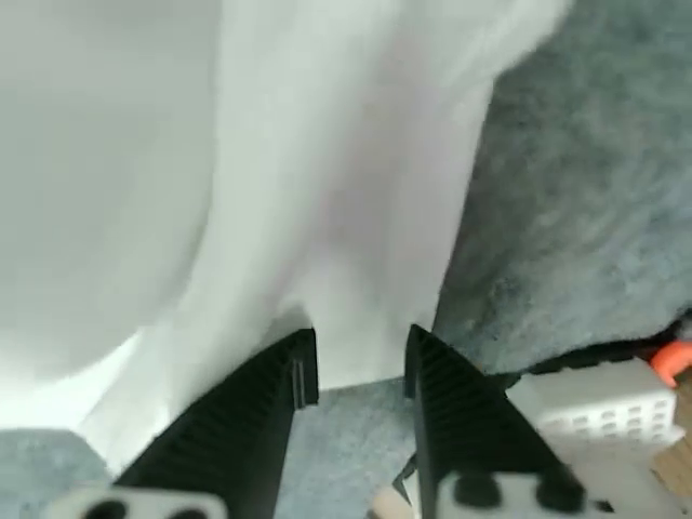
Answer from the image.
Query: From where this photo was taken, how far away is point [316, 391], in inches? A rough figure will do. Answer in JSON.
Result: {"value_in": 5}
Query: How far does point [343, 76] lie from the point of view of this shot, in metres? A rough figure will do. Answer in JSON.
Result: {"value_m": 0.09}
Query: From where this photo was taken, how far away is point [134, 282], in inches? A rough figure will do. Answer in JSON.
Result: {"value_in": 4}
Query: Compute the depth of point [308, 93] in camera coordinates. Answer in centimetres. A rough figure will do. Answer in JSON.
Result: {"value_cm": 9}
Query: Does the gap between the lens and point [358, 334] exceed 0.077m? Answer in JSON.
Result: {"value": true}
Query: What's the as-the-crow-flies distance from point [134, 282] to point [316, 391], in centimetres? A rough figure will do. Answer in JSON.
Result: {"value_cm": 5}
